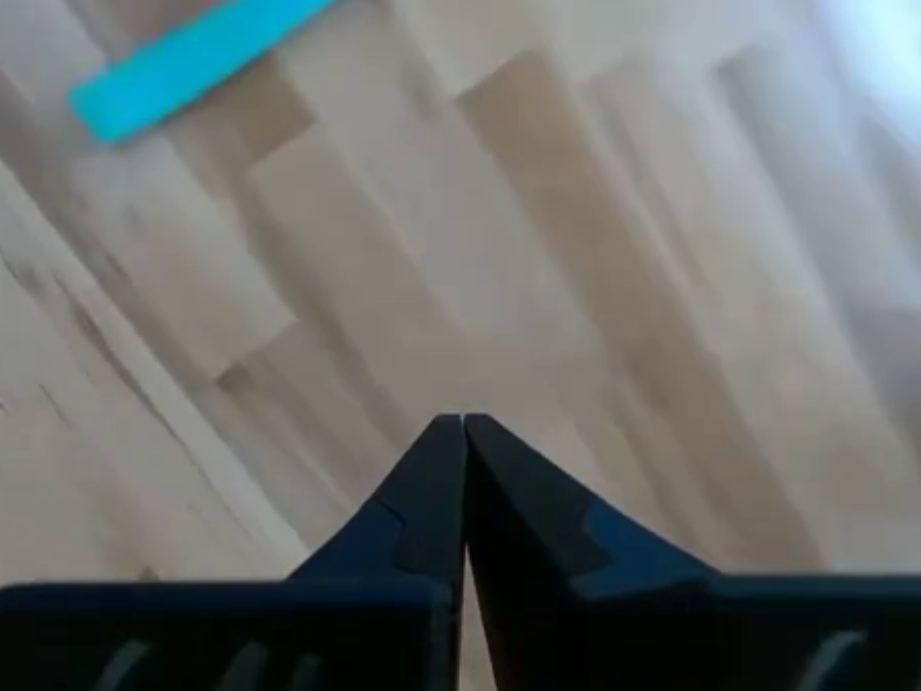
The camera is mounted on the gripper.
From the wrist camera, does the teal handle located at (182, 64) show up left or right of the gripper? Left
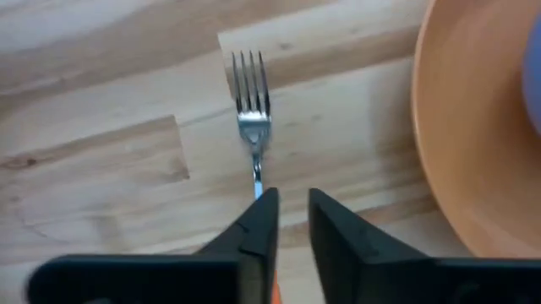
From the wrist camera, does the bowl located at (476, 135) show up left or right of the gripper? Right
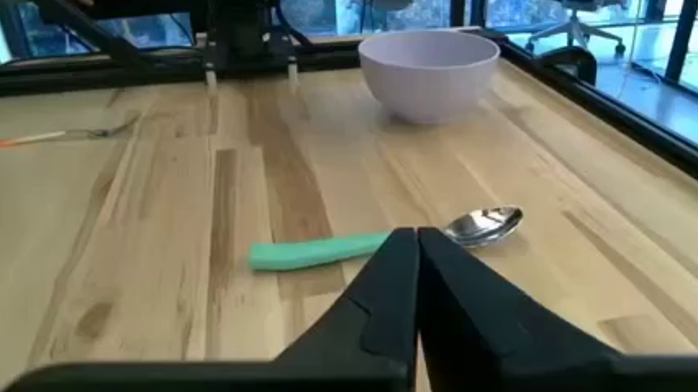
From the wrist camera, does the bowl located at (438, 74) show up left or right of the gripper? Right
